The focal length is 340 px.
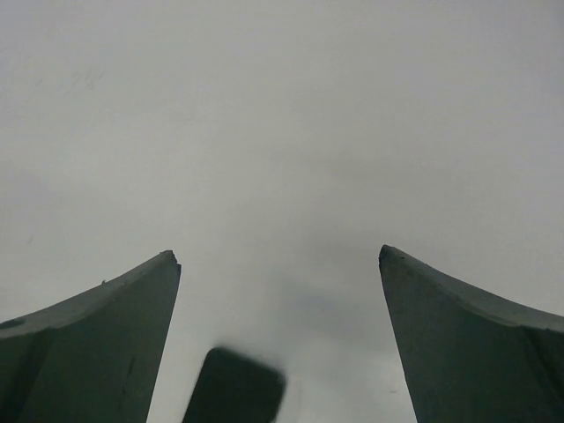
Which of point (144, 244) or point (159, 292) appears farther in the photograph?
point (144, 244)

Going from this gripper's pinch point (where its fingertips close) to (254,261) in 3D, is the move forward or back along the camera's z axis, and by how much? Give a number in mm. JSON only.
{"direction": "forward", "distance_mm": 155}

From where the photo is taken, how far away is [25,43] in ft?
1.485

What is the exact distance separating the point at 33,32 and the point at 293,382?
0.544 meters

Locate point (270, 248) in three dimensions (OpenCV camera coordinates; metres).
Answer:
(-0.011, 0.029, 0.305)

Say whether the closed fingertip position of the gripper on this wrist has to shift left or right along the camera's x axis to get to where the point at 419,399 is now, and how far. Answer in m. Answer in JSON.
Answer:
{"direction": "right", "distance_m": 0.045}

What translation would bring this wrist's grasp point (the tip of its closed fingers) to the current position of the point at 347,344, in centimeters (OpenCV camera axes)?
(5.2, 8.3, 12.0)

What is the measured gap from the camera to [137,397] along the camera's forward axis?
10.6 centimetres

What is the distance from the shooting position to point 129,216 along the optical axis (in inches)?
13.56

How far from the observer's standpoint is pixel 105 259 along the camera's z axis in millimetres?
337

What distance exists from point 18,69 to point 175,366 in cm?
43.3

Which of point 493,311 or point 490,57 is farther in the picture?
point 490,57

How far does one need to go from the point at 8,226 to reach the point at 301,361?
349 mm

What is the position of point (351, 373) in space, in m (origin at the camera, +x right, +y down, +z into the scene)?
(0.052, 0.121, 0.263)

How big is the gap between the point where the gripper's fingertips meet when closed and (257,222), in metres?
0.166

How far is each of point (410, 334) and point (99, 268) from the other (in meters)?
0.314

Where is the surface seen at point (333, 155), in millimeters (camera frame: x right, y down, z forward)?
(46, -56, 316)

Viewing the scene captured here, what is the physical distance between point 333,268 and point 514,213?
149mm

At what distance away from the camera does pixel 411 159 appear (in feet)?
0.984

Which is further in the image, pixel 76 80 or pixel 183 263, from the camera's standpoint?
pixel 76 80

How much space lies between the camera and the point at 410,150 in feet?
0.991

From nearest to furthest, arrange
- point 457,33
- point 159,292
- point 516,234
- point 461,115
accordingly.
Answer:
point 159,292, point 516,234, point 461,115, point 457,33

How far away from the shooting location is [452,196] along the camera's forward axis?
0.284 m

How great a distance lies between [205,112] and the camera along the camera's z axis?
36.0 centimetres

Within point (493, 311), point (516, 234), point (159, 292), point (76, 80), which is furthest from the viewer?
point (76, 80)

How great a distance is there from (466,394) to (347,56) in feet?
1.085

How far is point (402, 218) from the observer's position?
0.288 metres
